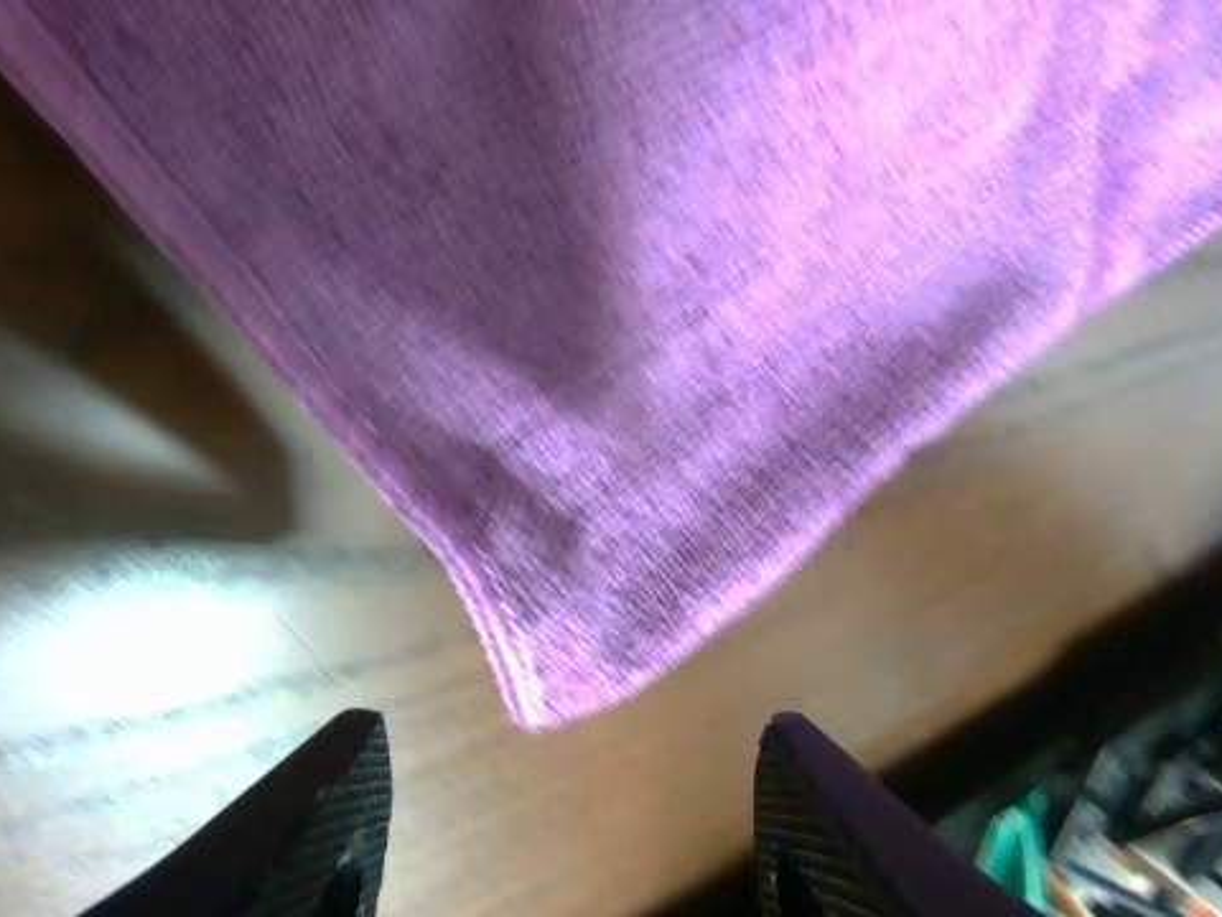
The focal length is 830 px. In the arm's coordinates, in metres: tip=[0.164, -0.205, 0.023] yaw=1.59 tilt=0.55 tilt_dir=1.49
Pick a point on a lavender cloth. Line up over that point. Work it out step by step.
Lavender cloth: at (640, 250)
Spot straight below the gripper: (426, 579)
Offset right in the picture ≈ 0.032 m
Offset up in the picture ≈ 0.045 m
Picture right, in the arm's axes = (cos(yaw), sin(yaw)) = (cos(1.59), sin(1.59)) = (-0.019, 1.000)
Picture up, in the arm's axes = (-sin(yaw), cos(yaw)) = (-1.000, -0.019)
Move = offset right × picture right + offset up × picture up = 0.032 × (-0.019, 1.000) + 0.045 × (-1.000, -0.019) = (-0.046, 0.031) m
Target = tip + move = (0.164, -0.205) + (-0.046, 0.031) = (0.118, -0.174) m
Length of the move = √((-0.046)² + 0.031²) = 0.055 m
Lined up to begin with (within 0.02 m)? 0.055 ≥ 0.02, so no
